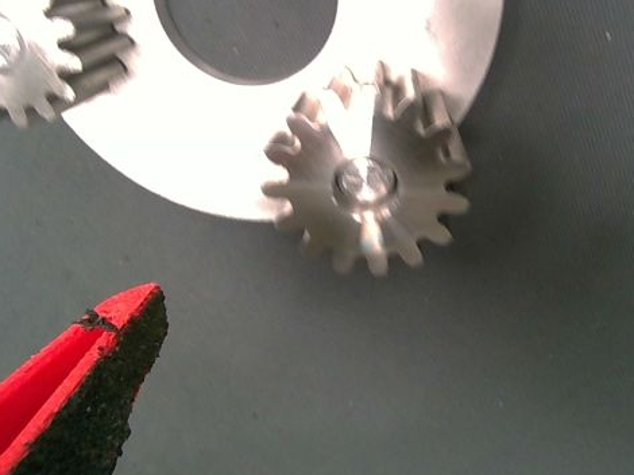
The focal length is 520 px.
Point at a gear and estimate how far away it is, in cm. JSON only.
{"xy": [372, 154], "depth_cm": 12.4}
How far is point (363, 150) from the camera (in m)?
0.124
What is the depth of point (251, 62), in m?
0.155
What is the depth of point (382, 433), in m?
0.213
